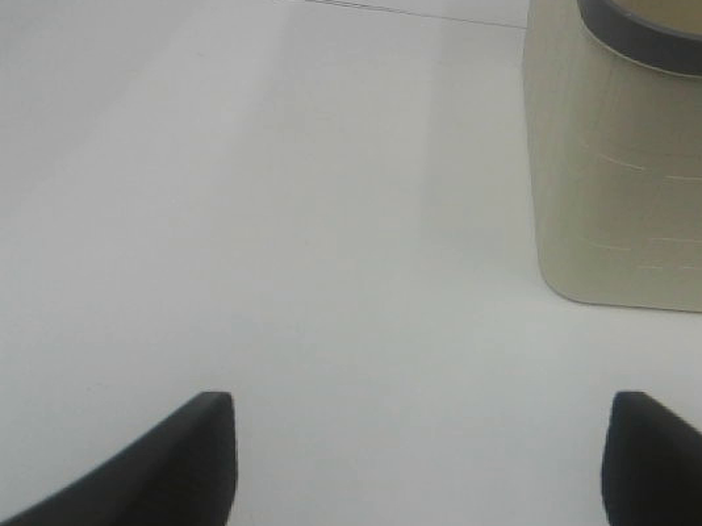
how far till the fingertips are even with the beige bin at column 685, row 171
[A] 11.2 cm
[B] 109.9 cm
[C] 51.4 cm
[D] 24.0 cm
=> [D]
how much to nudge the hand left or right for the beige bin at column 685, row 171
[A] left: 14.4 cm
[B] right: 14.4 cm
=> [B]
